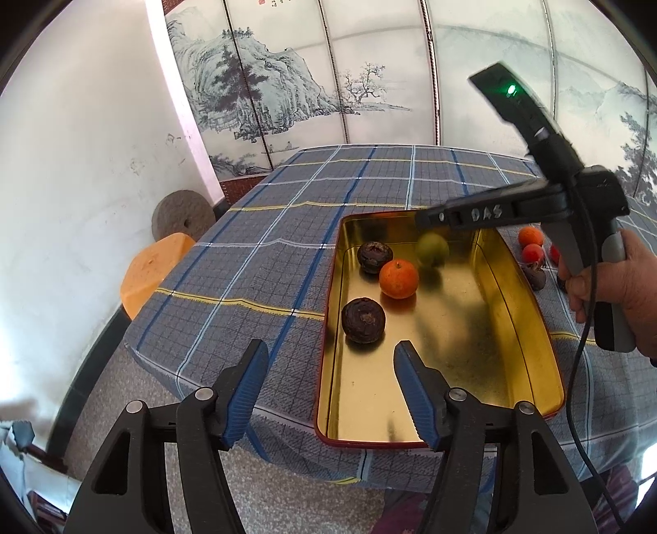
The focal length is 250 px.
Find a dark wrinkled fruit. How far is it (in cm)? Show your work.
Location: (364, 316)
Endpoints: (363, 297), (363, 343)
Size in pixels = 343 - 297 = 46 px
Actual size: about 4.0 cm
Distance = focal length * actual size / size in pixels = 250 * 4.0 / 46 = 21.7 cm
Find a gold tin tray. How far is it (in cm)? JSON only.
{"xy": [473, 319], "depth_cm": 21.3}
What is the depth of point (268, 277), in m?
0.304
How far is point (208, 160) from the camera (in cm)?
145.8
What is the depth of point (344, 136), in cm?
112.3
